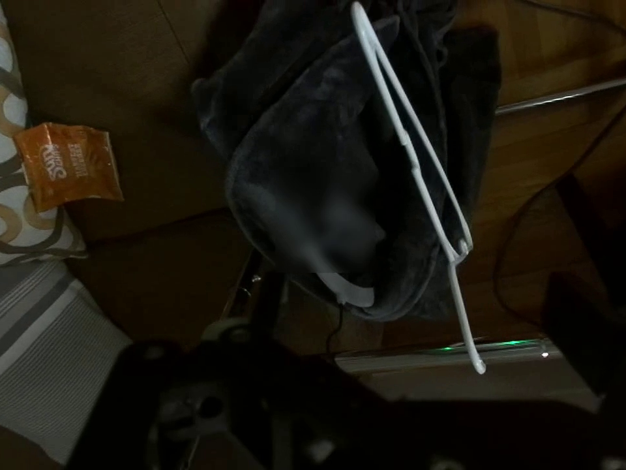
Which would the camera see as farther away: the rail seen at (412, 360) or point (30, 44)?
point (30, 44)
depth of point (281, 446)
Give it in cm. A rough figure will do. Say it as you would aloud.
ten centimetres
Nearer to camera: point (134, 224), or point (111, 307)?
point (134, 224)
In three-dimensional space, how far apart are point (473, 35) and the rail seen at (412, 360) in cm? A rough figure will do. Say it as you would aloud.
eighty-five centimetres
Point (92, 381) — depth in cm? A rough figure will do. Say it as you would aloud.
one hundred five centimetres
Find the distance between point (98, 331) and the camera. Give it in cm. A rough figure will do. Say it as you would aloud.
one hundred seven centimetres
